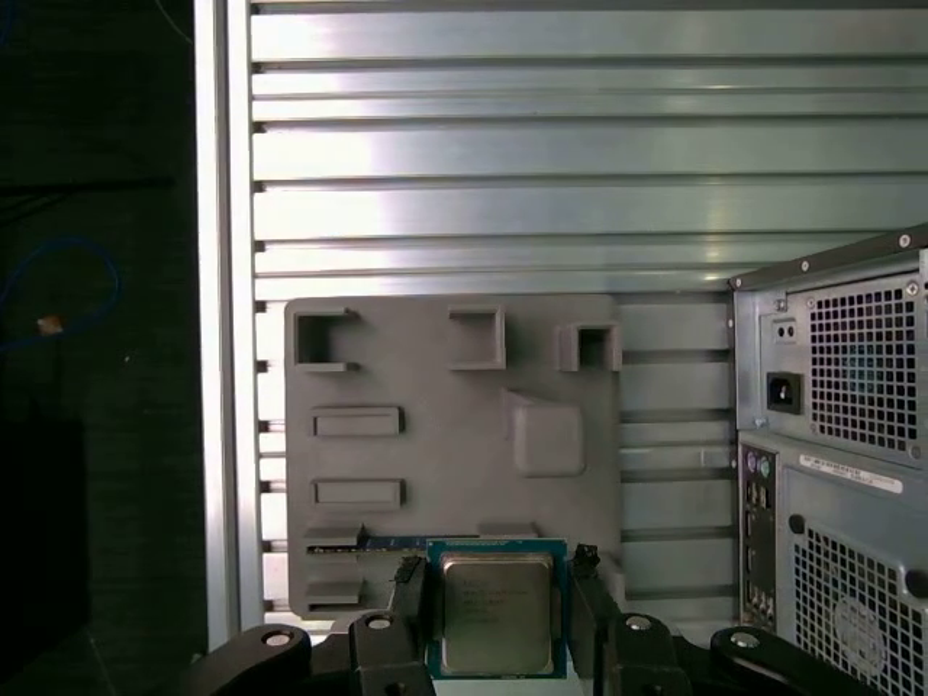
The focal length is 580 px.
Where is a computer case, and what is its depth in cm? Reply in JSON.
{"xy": [841, 435], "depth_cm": 29.4}
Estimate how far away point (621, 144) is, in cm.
38.4
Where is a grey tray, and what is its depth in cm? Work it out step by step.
Position in the image: (434, 377)
Edge pixels: (287, 455), (618, 449)
Size in pixels = √((618 − 287)² + (455 − 449)²) = 331 px
Real size ≈ 21.7 cm
Depth = focal length × real size / size in pixels = 580 × 21.7 / 331 = 38.0 cm
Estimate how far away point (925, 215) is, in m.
0.386
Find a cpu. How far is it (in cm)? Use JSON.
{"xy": [499, 615], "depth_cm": 14.0}
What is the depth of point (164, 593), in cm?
121.2
